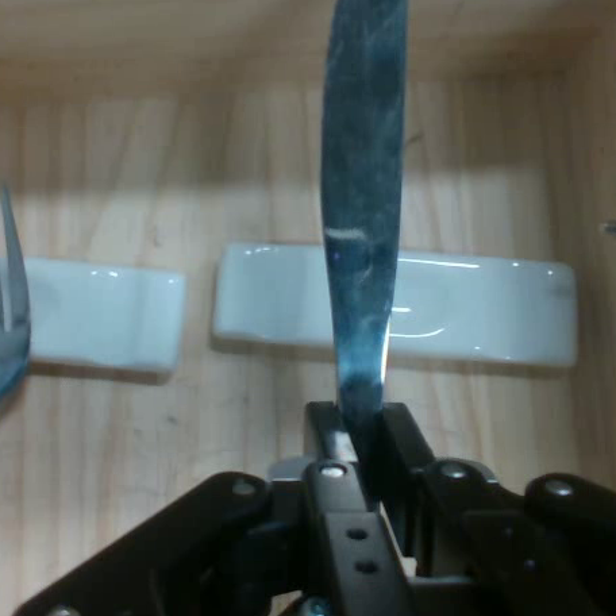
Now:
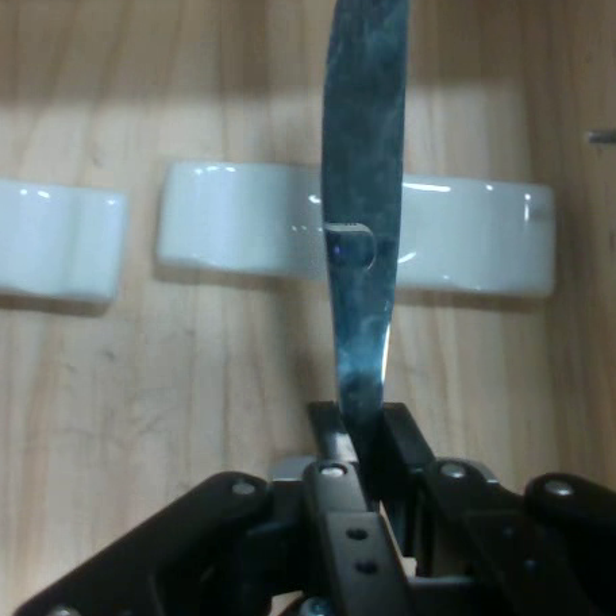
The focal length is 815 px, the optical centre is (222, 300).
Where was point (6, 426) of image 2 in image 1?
[79, 485]
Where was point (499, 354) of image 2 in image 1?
[527, 417]
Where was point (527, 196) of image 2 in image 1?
[549, 272]
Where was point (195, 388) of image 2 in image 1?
[249, 450]
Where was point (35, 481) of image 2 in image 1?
[107, 536]
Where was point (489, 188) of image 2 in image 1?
[515, 265]
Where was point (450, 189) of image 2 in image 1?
[479, 266]
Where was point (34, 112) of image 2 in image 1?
[101, 201]
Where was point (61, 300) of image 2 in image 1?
[127, 370]
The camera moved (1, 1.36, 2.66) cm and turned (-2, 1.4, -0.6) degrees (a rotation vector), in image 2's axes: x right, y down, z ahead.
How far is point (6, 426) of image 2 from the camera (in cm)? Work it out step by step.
Same point in image 1: (79, 485)
Lens distortion: small
Corrected for the turn = (79, 485) rotated by (2, -1.4, 0.6) degrees = (58, 454)
Shift in x = 58 - 6 = 52 px
Pixels from centre = 58 - 222 = -164 px
Depth = (focal length * move right - pixels from centre * move ahead) / shift = (815 * 1 - (-164) * 2.66) / 52 = (815 - (-436.24)) / 52 = 1251.24 / 52 = 24.1 cm
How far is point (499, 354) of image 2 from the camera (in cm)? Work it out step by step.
Same point in image 1: (527, 417)
Lens distortion: small
Corrected for the turn = (527, 417) rotated by (2, -1.4, 0.6) degrees = (502, 390)
Shift in y = 390 - 354 = 36 px
Pixels from centre = 390 - 300 = 90 px
Depth = (focal length * move down - pixels from centre * move ahead) / shift = (815 * 1.36 - 90 * 2.66) / 36 = (1108.4 - 239.4) / 36 = 869 / 36 = 24.1 cm
